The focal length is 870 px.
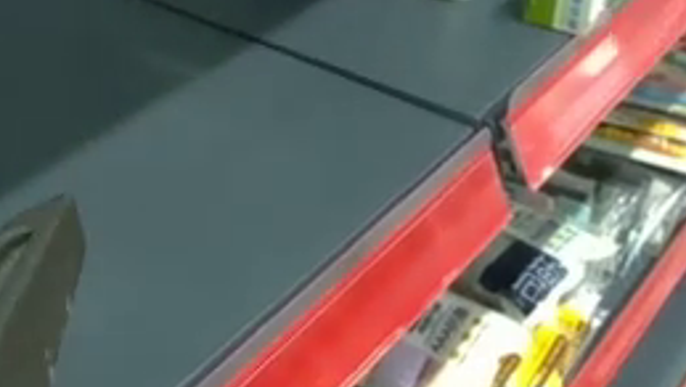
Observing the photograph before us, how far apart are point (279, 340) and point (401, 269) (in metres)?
0.07

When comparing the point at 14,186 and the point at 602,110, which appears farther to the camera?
the point at 602,110

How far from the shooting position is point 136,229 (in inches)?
14.45

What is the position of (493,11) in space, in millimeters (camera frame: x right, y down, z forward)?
(85, -101, 503)

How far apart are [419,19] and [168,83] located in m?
0.15

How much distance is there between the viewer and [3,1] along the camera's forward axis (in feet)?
1.78

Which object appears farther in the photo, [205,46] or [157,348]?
[205,46]

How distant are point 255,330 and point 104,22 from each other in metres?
0.28

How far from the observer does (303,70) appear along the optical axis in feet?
1.52

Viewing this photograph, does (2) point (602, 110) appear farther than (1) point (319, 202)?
Yes

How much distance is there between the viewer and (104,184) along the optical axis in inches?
15.46

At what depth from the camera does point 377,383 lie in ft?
2.58

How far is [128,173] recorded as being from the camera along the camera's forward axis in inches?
15.72

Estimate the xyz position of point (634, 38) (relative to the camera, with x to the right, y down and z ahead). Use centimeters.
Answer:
(16.7, -8.8, 50.7)

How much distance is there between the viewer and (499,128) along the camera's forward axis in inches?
16.37

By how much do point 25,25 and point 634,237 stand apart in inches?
26.25

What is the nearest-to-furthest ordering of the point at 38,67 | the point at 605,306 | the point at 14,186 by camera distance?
the point at 14,186 → the point at 38,67 → the point at 605,306

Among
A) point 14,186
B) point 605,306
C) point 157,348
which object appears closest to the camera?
point 157,348

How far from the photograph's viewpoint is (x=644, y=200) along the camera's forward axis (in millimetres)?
971

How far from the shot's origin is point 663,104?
1.14 m

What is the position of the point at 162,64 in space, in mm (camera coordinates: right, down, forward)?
(-96, -68, 477)

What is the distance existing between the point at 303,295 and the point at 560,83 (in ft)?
0.66

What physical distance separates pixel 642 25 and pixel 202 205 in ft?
0.95
